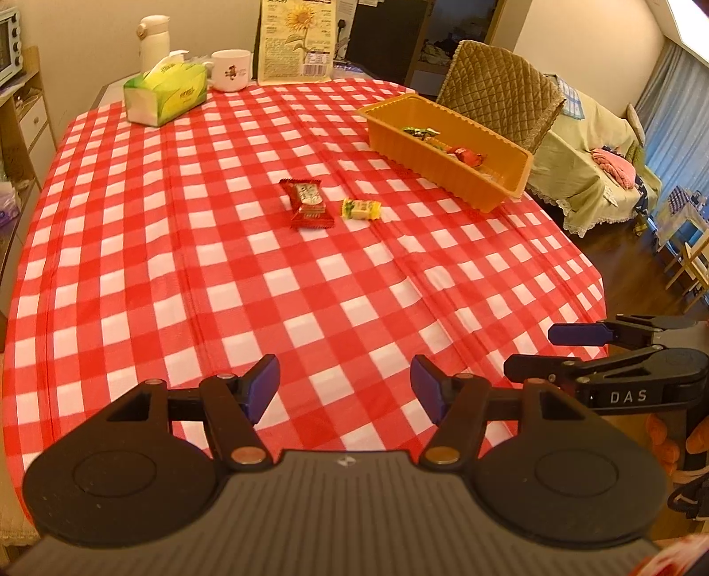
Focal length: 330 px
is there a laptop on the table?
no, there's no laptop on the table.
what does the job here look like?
putting wrapped snacks into a bin
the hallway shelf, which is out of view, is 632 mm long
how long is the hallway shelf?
632 mm
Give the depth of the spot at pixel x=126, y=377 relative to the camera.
8.6 inches
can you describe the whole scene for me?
a gripper is held over a table with a checkered cloth, where two wrapped snacks lie near an orange bin that has a few more inside. a tissue pack, a mug and a white bottle are at the far left end of the table. behind it there's a quilted chair back, a covered sofa and blue curtains.
